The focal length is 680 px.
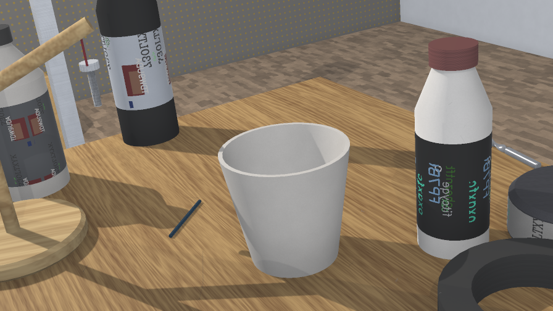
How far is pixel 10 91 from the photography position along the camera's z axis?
0.569 metres

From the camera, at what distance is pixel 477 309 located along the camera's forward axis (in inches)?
14.51

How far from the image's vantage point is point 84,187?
62.2 cm

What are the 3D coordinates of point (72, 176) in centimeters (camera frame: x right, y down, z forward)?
(-19.4, 2.0, 64.6)

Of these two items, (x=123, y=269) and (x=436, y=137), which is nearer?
(x=436, y=137)

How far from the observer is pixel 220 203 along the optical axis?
0.565 metres

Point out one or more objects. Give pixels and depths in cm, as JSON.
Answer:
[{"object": "bolt", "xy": [92, 79], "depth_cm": 50.3}, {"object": "bottle", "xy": [453, 151], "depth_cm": 42.3}]

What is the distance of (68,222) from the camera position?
1.745 ft

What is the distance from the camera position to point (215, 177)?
61.2cm

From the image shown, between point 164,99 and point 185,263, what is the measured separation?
249 mm

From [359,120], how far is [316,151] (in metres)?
0.227

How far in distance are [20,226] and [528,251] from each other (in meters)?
0.375

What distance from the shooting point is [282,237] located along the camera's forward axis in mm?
437

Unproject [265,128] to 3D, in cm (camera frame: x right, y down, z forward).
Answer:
(-0.8, -2.0, 48.6)

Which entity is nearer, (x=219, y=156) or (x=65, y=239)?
(x=219, y=156)

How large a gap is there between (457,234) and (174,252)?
0.663 feet

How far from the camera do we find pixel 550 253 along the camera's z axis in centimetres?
40.9

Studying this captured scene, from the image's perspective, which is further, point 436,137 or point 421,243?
point 421,243
